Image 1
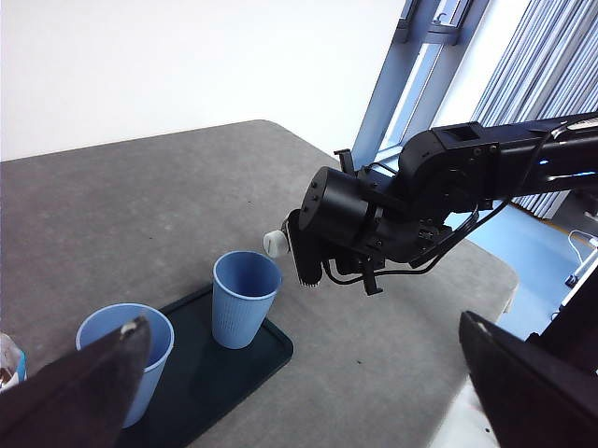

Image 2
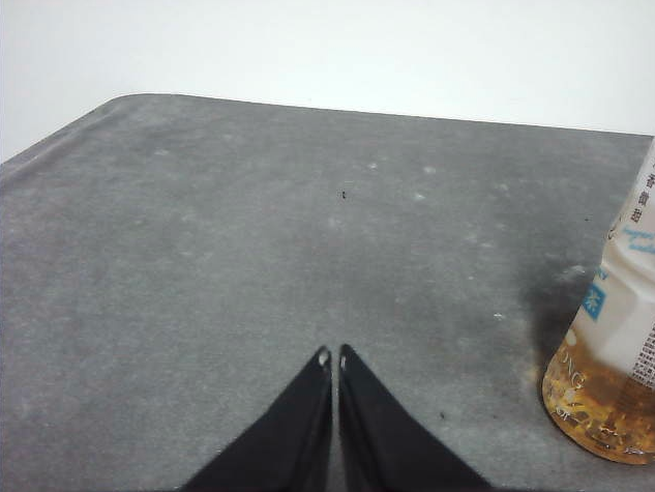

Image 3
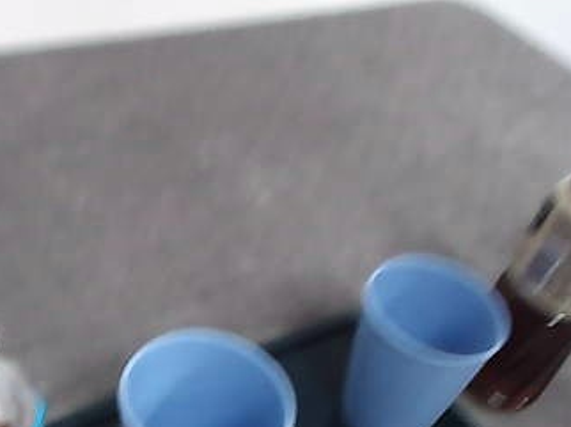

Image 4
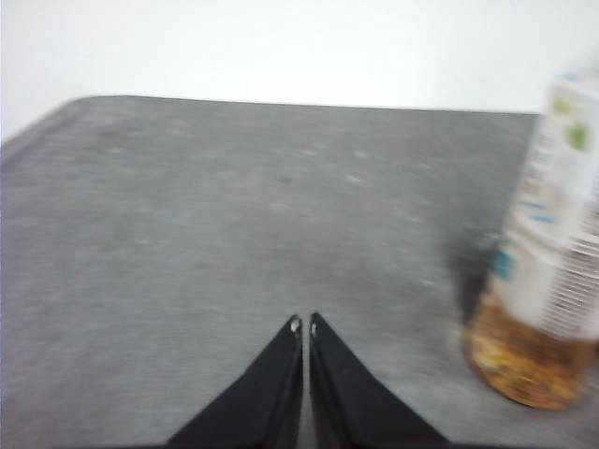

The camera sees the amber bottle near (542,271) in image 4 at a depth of 20.7cm.
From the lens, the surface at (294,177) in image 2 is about 49.7cm away.
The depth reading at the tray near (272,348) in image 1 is 57.8cm.
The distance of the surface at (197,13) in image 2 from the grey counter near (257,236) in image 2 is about 39.2cm.
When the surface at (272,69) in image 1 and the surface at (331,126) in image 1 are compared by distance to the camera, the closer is the surface at (272,69) in image 1.
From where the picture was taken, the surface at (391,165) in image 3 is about 79.0cm away.
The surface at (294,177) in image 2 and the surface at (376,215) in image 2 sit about 11.0cm from each other.
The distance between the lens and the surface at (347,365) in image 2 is 10.8cm.
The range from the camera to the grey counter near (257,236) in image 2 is 39.8cm.
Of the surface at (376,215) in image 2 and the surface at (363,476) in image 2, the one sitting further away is the surface at (376,215) in image 2.
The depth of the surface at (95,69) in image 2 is 67.0cm.
